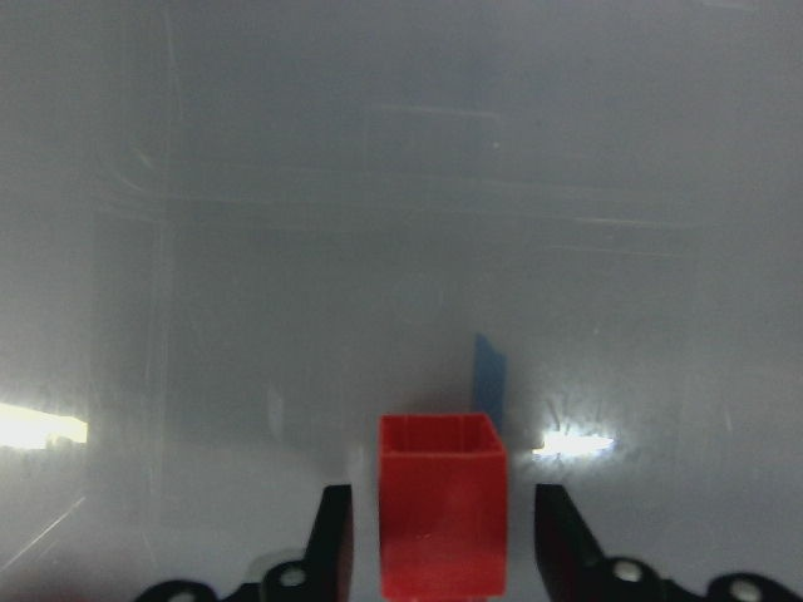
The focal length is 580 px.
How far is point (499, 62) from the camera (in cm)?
16.5
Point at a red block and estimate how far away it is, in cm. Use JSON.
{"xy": [442, 460], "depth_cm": 14.1}
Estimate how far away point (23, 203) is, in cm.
16.4
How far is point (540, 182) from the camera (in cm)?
16.9
